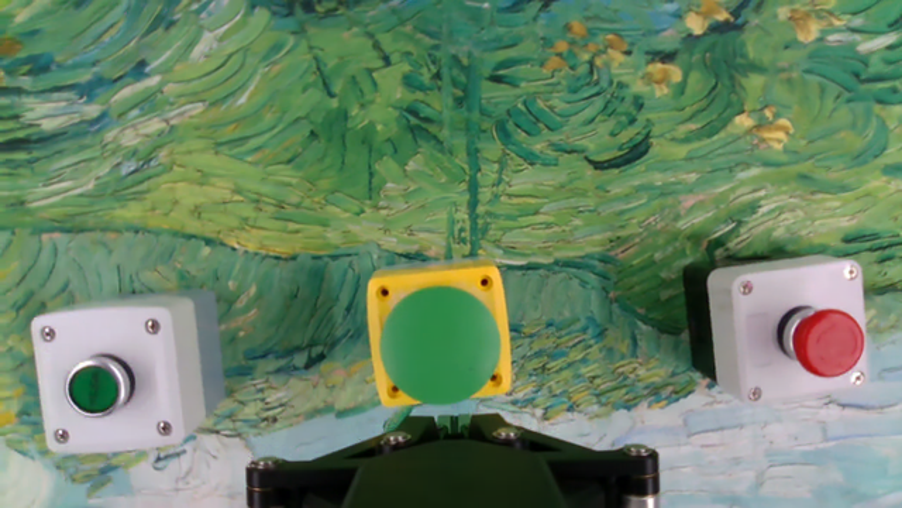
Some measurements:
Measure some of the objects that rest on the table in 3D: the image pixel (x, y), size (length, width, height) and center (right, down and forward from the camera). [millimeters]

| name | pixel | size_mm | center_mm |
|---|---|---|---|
| white red button box | [782, 329] | [76, 75, 94] | [184, 39, 361] |

